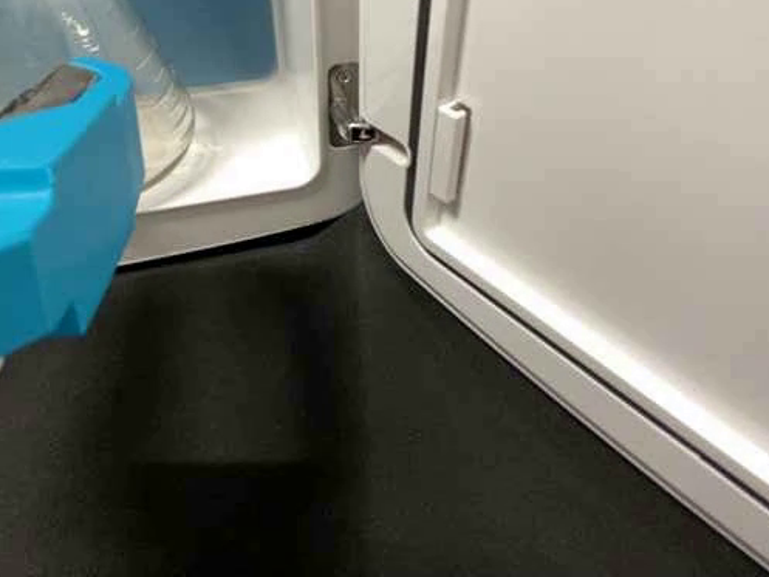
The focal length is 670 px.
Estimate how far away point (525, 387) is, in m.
0.23
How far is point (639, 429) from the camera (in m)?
0.19
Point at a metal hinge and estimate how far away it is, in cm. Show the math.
Position in the image: (350, 132)
Endpoints: (335, 65), (355, 144)
Span in pixels = sqrt((355 - 335)**2 + (144 - 65)**2) = 81 px
Real span ~ 2.9 cm
Depth = focal length * real span / span in pixels = 670 * 2.9 / 81 = 24.0 cm
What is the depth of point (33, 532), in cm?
19.6
